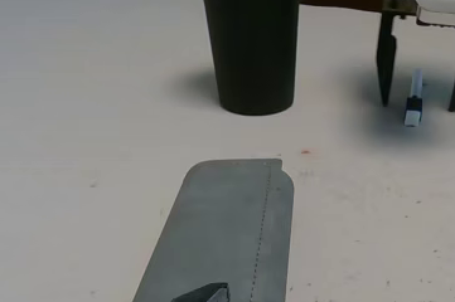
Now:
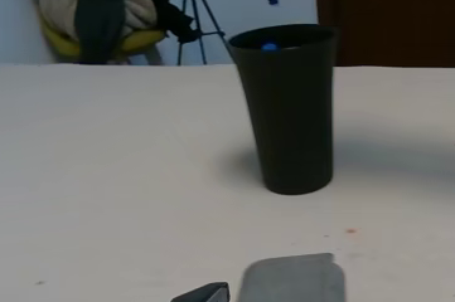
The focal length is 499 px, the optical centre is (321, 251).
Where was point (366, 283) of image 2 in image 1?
[316, 200]
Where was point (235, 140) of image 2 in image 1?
[194, 64]
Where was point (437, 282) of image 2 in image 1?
[390, 204]
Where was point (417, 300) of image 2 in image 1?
[367, 218]
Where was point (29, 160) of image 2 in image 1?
out of view
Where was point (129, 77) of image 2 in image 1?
out of view
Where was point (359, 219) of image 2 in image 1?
[316, 142]
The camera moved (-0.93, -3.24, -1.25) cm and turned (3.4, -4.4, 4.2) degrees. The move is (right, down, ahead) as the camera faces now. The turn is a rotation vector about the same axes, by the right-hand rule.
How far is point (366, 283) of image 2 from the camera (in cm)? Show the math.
In image 1: (316, 200)
Lens distortion: small
Without the rotation = (316, 200) rotated by (-3.4, 4.4, -4.2) degrees = (352, 229)
Parallax in y = 229 - 283 = -54 px
Pixels from centre = 229 - 251 = -22 px
Depth = (focal length × move down - pixels from centre × move ahead) / parallax = (499 × (-3.24) - (-22) × (-1.25)) / (-54) = (-1616.76 - 27.5) / (-54) = -1644.26 / (-54) = 30.4 cm
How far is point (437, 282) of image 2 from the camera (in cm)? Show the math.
In image 1: (390, 204)
Lens distortion: small
Without the rotation = (390, 204) rotated by (-3.4, 4.4, -4.2) degrees = (427, 227)
Parallax in y = 227 - 282 = -55 px
Pixels from centre = 227 - 251 = -24 px
Depth = (focal length × move down - pixels from centre × move ahead) / parallax = (499 × (-3.24) - (-24) × (-1.25)) / (-55) = (-1616.76 - 30) / (-55) = -1646.76 / (-55) = 29.9 cm
